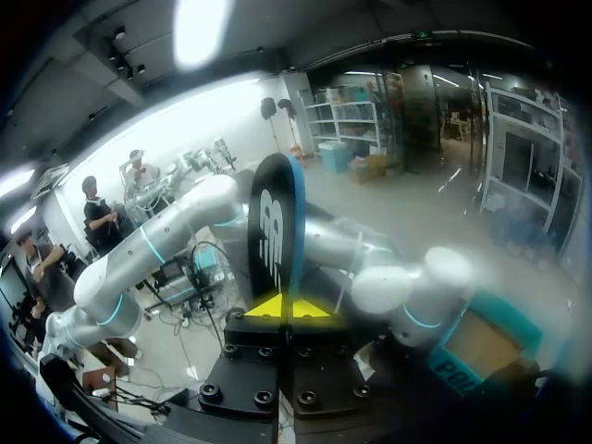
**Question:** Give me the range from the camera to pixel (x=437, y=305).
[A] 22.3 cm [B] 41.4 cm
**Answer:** A

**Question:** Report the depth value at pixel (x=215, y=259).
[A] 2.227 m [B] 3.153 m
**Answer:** A

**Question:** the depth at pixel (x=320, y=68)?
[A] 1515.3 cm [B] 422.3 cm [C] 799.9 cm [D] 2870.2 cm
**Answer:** B

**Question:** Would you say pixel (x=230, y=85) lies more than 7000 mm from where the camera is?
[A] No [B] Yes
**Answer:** A

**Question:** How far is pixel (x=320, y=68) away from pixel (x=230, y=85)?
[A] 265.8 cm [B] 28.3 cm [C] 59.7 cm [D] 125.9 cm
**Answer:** A

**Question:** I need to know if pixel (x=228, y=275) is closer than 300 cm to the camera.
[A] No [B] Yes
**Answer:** B

